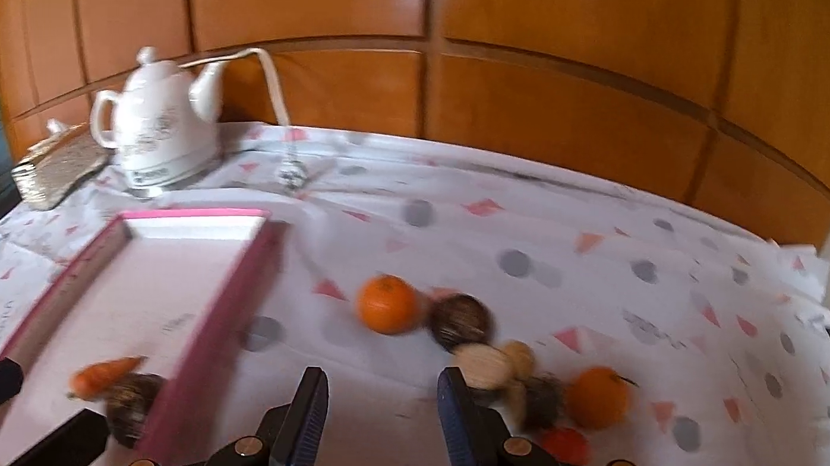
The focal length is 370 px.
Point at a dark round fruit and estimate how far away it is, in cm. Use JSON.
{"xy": [460, 319], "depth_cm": 22.7}
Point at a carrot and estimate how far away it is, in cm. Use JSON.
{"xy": [94, 380], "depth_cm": 17.5}
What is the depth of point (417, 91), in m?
0.414
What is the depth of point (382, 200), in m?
0.343
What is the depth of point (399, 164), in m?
0.428
